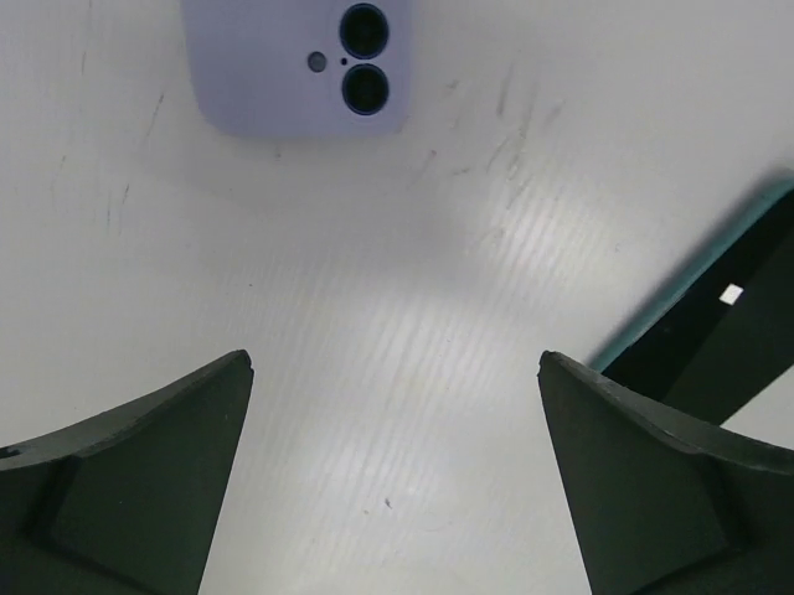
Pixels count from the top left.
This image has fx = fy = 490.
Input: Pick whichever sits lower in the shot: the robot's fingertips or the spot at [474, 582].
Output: The spot at [474, 582]
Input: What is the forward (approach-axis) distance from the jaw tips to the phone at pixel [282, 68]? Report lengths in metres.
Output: 0.082 metres
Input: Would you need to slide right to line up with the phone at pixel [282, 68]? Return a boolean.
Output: False
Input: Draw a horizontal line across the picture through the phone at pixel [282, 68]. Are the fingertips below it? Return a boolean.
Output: True
